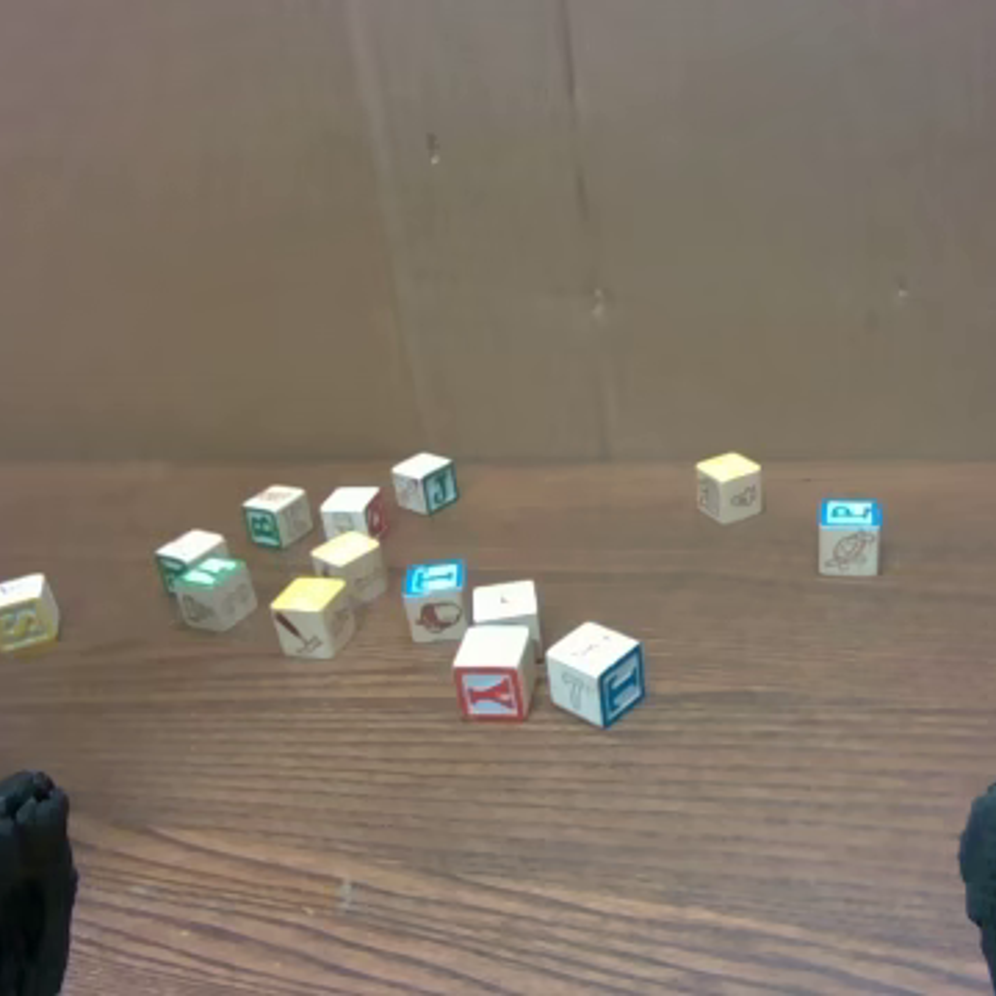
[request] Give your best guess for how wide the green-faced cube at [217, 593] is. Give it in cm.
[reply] I'd say 4.1 cm.
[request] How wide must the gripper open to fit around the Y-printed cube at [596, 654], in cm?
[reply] Probably around 4.1 cm.
